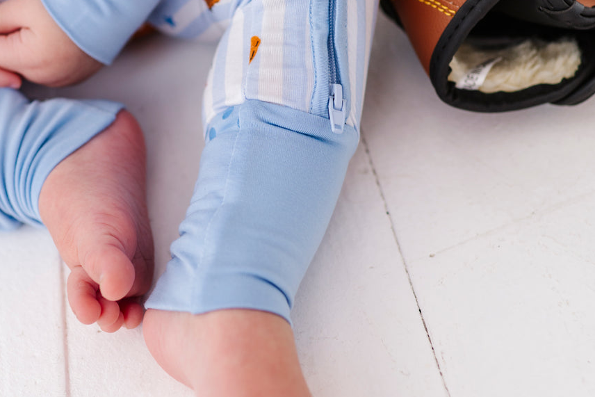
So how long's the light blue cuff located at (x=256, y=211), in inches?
Around 3.2 inches
